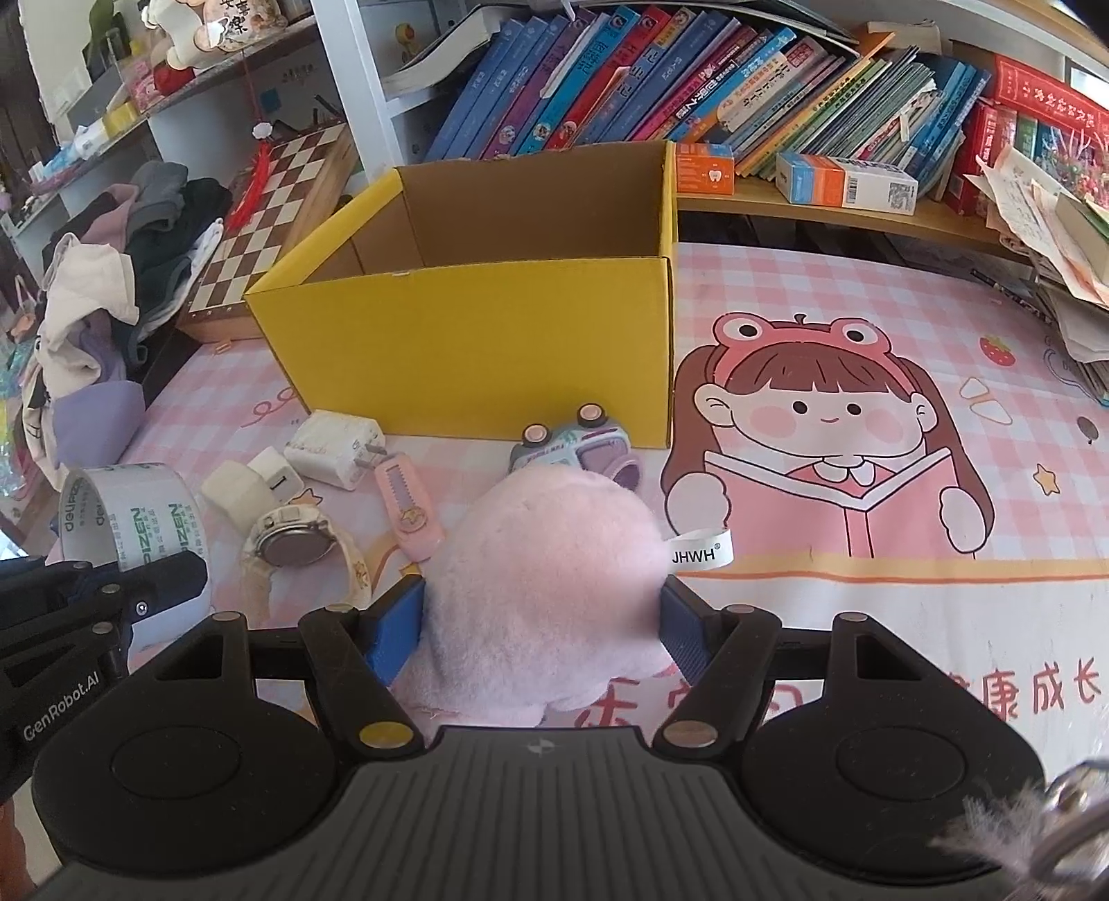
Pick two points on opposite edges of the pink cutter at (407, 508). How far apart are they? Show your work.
Physical span: about 2.5 cm
Edges: (388, 516), (431, 499)
Span in the image = sqrt((431 - 388)^2 + (516 - 499)^2) = 46 px
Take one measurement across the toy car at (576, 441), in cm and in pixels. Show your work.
Physical span: about 5.4 cm
Edges: (522, 434), (633, 450)
Span in the image = sqrt((633 - 522)^2 + (450 - 434)^2) = 112 px
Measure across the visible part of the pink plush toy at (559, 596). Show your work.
Physical span: about 5.9 cm
Edges: (425, 596), (658, 596)
Span in the image = 658 - 425 = 233 px
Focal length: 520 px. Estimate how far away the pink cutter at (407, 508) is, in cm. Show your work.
Distance = focal length * physical span / span in the image = 520 * 2.5 / 46 = 28.3 cm
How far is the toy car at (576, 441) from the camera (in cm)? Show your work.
Distance = focal length * physical span / span in the image = 520 * 5.4 / 112 = 25.1 cm
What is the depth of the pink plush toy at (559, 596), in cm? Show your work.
Distance = focal length * physical span / span in the image = 520 * 5.9 / 233 = 13.2 cm
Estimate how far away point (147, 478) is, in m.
0.169
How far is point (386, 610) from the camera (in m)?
0.105
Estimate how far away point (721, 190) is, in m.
0.425
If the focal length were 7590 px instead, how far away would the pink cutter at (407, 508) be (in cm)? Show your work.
Distance = focal length * physical span / span in the image = 7590 * 2.5 / 46 = 412.5 cm
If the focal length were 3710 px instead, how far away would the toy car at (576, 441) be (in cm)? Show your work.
Distance = focal length * physical span / span in the image = 3710 * 5.4 / 112 = 178.9 cm
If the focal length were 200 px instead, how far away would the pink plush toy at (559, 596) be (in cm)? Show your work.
Distance = focal length * physical span / span in the image = 200 * 5.9 / 233 = 5.1 cm
